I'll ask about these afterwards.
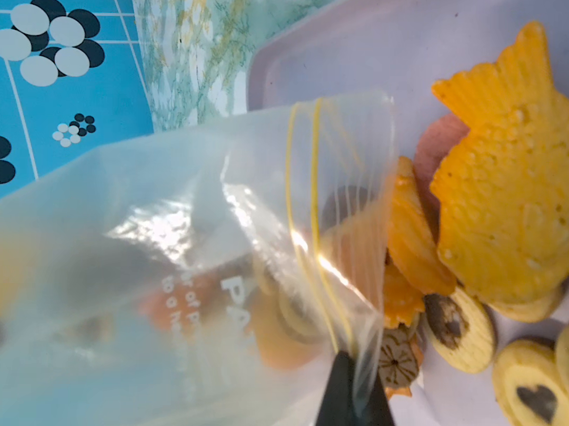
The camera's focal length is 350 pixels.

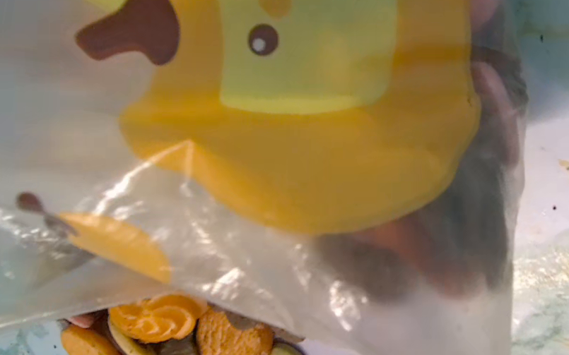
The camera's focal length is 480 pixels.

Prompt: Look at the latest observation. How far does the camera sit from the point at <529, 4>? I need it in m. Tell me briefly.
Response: 0.125 metres, roughly.

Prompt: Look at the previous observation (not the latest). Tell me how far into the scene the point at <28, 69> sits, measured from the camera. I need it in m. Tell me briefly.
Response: Estimated at 0.629 metres.

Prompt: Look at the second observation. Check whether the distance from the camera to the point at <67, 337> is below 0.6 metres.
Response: yes

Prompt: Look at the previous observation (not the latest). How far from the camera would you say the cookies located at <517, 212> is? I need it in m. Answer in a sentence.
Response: The cookies located at <517, 212> sit about 0.075 metres away.

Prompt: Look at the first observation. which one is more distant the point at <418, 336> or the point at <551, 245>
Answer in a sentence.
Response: The point at <418, 336> is the farther one.

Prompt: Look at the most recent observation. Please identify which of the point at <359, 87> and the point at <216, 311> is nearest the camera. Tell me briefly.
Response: Should be the point at <359, 87>.

